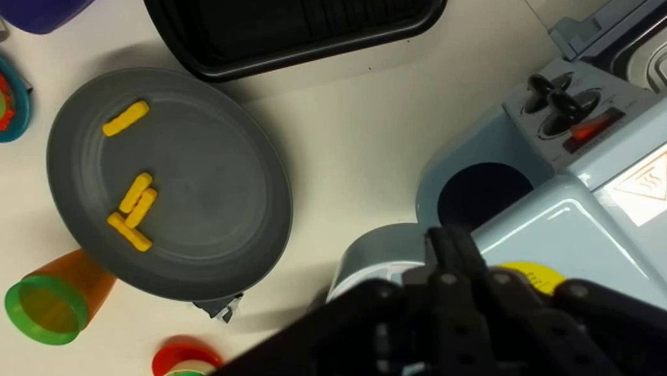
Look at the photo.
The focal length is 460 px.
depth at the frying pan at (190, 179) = 0.49 m
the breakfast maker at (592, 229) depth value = 0.23 m
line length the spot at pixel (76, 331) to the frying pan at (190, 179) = 0.19 m
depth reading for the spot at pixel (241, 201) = 0.49 m
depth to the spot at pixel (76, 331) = 0.49 m
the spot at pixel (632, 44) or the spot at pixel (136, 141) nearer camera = the spot at pixel (632, 44)
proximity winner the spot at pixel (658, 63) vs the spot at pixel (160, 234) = the spot at pixel (658, 63)
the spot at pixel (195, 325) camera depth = 0.58 m
